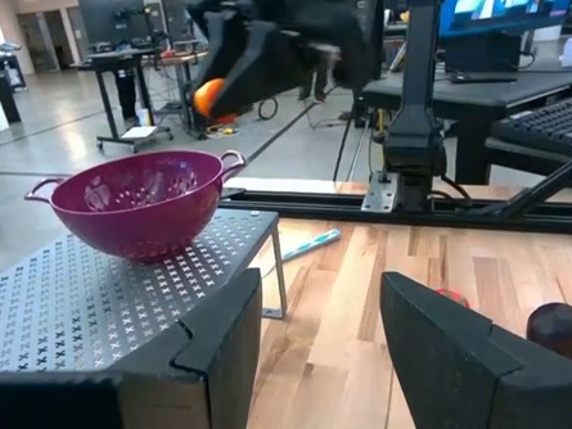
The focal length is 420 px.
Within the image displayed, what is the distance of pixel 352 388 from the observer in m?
0.40

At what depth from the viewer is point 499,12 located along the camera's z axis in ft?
3.25

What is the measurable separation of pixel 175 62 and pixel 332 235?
144.05 inches

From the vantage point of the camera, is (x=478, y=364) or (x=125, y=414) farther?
(x=478, y=364)

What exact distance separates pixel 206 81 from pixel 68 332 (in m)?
0.21

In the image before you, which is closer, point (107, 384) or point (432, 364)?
point (107, 384)

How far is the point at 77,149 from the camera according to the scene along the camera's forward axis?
13.711ft

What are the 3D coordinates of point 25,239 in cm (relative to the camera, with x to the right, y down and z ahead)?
(-165.1, 15.8, 260.3)

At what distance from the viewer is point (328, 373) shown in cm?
41.5

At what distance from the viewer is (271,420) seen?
372mm

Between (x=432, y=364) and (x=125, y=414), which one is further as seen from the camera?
(x=432, y=364)

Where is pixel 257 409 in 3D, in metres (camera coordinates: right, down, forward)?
(-0.026, 0.181, 0.385)

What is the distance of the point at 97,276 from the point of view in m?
0.36

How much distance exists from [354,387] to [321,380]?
32 millimetres

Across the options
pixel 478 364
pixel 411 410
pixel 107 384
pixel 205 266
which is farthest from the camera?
pixel 205 266

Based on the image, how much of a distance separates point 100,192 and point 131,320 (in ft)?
0.52

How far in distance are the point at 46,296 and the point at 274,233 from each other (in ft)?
0.71

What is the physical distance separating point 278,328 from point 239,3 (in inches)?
13.26

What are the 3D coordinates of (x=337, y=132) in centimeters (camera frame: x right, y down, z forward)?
(47.7, -76.2, 389.2)

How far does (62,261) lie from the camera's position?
39.0 cm

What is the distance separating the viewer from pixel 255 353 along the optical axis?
94 mm

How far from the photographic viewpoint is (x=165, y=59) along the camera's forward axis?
3.78 m

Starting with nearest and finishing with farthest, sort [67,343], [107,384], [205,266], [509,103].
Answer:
[107,384], [67,343], [205,266], [509,103]
